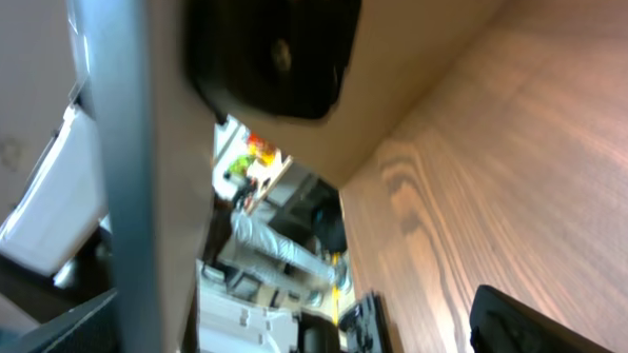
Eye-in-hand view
Prompt: From the camera's point of view, how much farther is pixel column 387, row 21 than pixel column 581, row 51 in centimetres? No need to be exact.
Response: 24

Prompt: For this image, determine the depth of pixel column 309, row 214. Give it in centimetres. No need to be exact.
Response: 264

Prompt: Which is closer to where the photo was taken from, pixel column 80, row 319 or pixel column 85, row 135?
Response: pixel column 80, row 319

Prompt: How far does the camera sit from pixel column 279, row 215 in centimetres? No need to be exact.
Response: 262

Prompt: distance from camera to pixel column 298, row 184 in centimetres? No need to be exact.
Response: 256

Prompt: Distance from pixel column 80, row 319 to pixel column 309, row 214 in centimetres? No need to be exact.
Response: 259

Prompt: If you stretched a string from pixel column 581, row 51 straight to pixel column 279, row 215, how long would it be in centimetres? No need to be exact.
Response: 228

